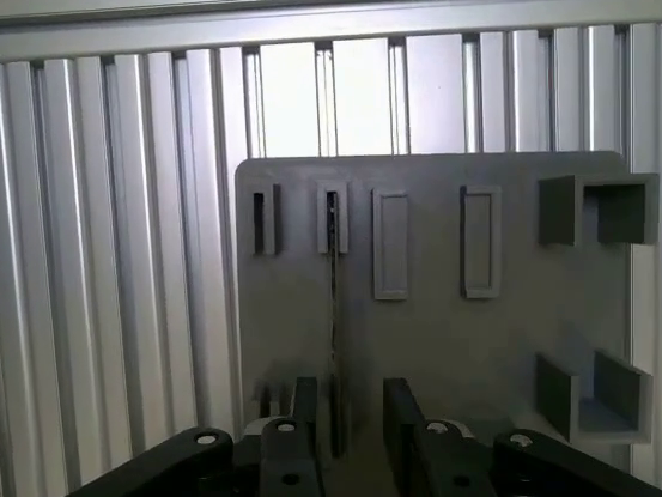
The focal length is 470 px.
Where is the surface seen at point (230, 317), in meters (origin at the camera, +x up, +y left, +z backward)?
(-0.039, 0.057, -0.264)

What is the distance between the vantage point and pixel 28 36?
25.4cm

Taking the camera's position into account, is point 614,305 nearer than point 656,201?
No

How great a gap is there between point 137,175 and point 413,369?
186mm

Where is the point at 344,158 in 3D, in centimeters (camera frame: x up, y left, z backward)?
(4.8, -0.7, -25.2)

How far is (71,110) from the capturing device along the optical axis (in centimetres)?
25.6

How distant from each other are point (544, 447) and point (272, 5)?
0.819 feet

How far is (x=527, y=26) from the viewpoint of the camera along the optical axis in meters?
0.255

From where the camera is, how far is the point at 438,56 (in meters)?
0.255

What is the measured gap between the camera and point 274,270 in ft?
0.836

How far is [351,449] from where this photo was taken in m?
0.262

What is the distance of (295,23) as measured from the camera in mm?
254

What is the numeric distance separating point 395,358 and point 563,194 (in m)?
0.118

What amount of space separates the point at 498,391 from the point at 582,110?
0.521ft

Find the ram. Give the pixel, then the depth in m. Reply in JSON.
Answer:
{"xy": [333, 302], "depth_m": 0.254}

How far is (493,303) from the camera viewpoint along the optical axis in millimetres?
255

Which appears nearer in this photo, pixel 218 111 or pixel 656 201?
pixel 656 201
